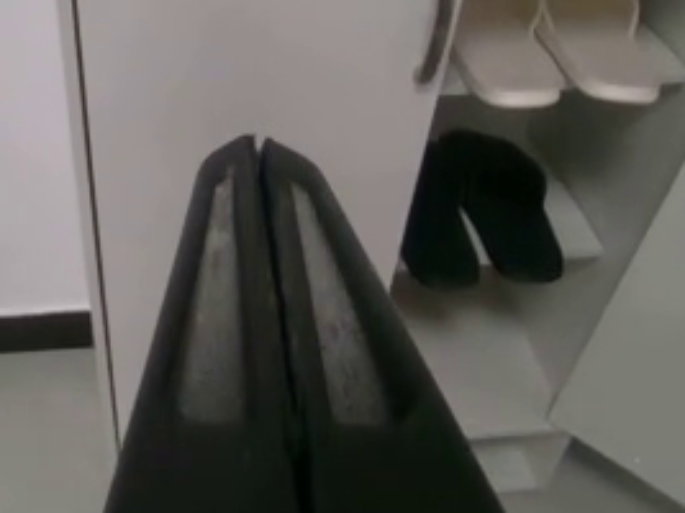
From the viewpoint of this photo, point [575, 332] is 1048 millimeters away.
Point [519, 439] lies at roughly 1217 millimeters from the camera.
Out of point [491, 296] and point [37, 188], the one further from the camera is point [491, 296].
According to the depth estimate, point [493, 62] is 756 millimeters from the camera.
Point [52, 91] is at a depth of 898 millimeters.
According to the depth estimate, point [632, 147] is 917 millimeters from the camera.
